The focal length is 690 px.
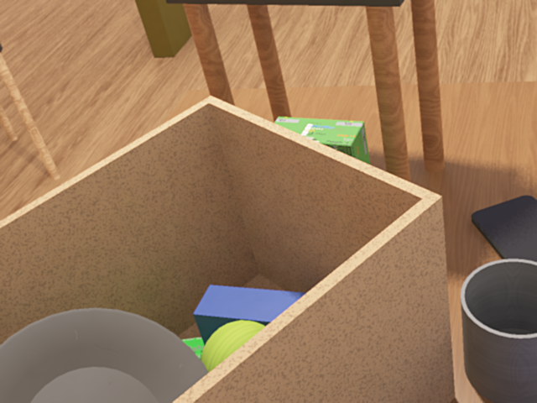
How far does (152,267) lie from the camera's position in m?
0.647

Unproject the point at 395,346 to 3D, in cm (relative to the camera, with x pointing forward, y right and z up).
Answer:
(48.6, 9.0, -10.2)

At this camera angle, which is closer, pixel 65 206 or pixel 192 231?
pixel 65 206

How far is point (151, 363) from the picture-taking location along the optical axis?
1.769 feet

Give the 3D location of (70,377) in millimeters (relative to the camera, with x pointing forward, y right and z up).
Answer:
(516, -149, -132)

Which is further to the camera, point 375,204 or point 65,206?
point 65,206

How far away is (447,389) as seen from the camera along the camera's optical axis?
0.571 metres

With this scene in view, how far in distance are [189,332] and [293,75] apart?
5.813ft

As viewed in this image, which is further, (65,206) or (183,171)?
(183,171)

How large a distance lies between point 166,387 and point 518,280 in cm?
30.6

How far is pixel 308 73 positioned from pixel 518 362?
75.63 inches

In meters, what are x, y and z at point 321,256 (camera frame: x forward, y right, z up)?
(0.615, 0.048, -0.049)

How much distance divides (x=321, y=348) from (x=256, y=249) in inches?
11.86

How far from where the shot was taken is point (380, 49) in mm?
627

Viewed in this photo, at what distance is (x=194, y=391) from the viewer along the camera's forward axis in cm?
37.1

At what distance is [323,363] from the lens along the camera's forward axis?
43.4 centimetres

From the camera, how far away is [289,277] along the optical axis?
2.282 feet

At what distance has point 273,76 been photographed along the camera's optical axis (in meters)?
0.858

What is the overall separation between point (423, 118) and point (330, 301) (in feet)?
1.411

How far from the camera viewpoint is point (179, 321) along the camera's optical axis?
0.697 m

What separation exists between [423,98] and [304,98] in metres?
0.290

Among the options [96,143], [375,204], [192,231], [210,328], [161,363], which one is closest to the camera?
[375,204]

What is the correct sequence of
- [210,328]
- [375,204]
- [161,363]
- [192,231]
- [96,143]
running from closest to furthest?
[375,204], [161,363], [210,328], [192,231], [96,143]
